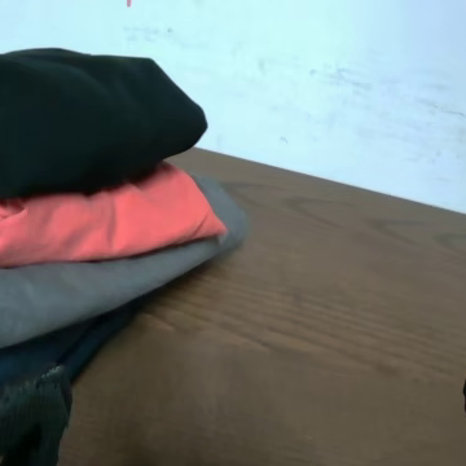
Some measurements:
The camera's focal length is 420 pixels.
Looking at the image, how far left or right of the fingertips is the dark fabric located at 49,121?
Left: 10.3 cm.
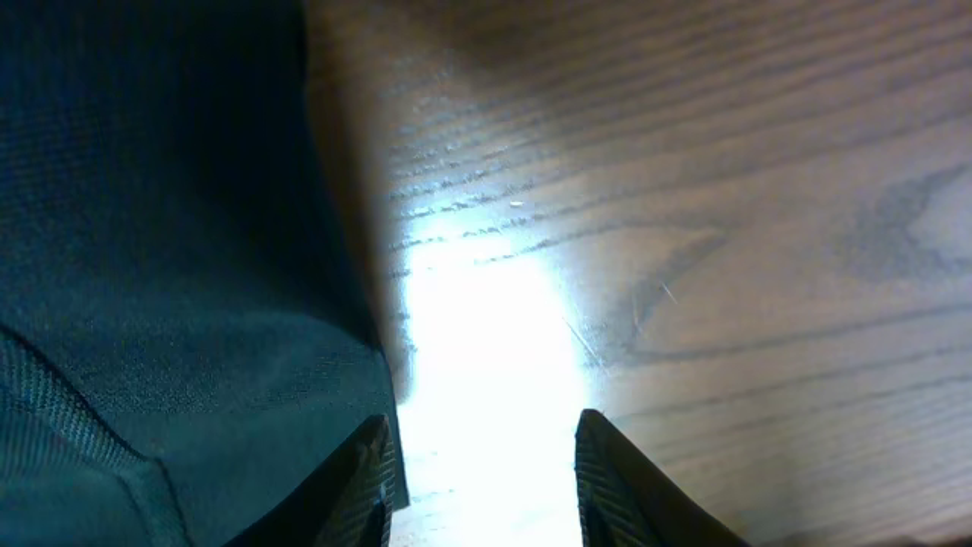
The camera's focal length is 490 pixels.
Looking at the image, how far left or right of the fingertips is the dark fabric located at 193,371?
Left: 9.4 cm.
